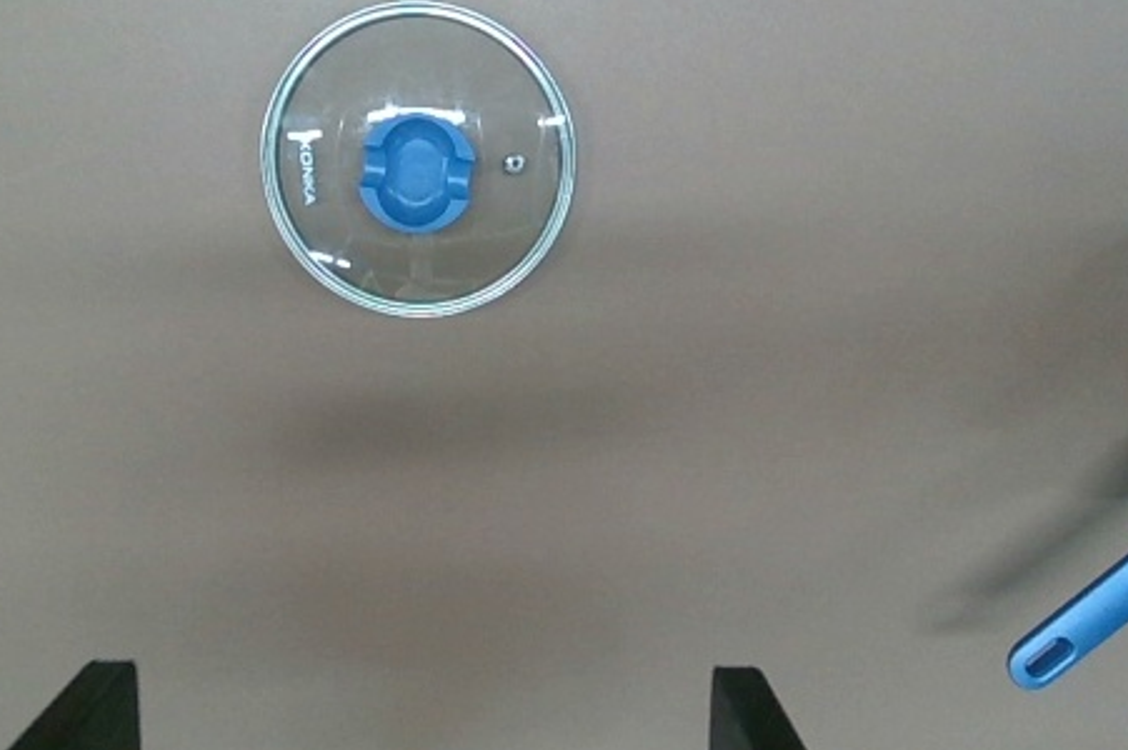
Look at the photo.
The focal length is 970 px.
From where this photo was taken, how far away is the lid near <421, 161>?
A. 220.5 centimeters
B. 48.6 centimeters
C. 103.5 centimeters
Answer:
B
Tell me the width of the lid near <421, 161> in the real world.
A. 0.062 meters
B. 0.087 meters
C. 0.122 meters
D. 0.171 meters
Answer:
D
